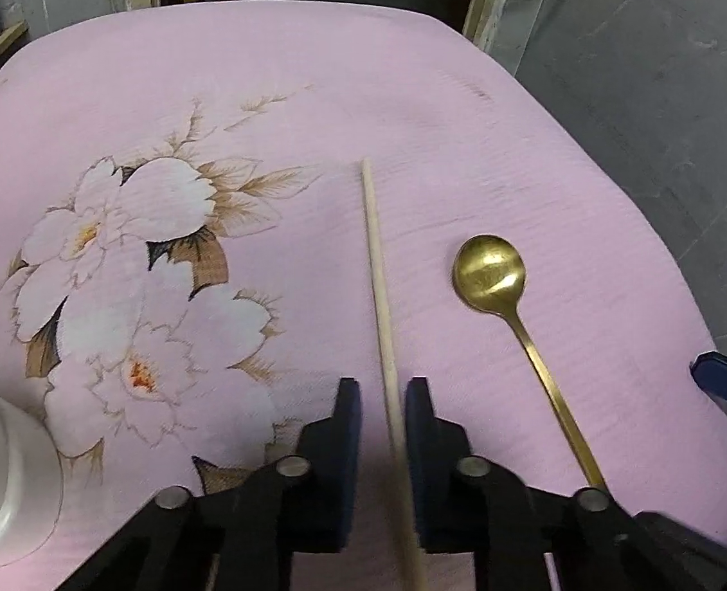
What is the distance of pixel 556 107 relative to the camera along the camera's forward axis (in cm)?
73.5

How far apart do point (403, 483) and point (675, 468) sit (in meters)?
0.11

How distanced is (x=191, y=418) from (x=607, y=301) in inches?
6.53

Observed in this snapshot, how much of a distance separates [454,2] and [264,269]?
97.2cm

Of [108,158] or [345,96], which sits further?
[345,96]

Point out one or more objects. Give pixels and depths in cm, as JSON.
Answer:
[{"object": "pink flowered cloth", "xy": [504, 127], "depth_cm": 20.6}, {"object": "gold spoon", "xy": [488, 273], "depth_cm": 13.6}, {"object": "pale wooden chopstick", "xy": [376, 268], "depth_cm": 14.8}]

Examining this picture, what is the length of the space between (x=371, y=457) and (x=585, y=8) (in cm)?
88.2

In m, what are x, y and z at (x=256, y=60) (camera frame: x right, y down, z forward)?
(-0.072, -0.155, 0.222)

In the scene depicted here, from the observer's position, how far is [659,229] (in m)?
0.57

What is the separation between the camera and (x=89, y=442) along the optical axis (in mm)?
97

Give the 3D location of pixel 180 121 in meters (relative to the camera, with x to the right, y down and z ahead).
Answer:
(-0.099, -0.092, 0.181)

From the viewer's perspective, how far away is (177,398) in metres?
0.11

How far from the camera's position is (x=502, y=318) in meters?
0.14

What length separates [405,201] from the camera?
0.547 feet

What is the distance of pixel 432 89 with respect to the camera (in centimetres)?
22.1

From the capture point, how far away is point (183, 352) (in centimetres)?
12.0

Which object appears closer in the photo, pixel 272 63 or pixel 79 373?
pixel 79 373

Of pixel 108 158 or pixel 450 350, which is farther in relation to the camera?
pixel 108 158
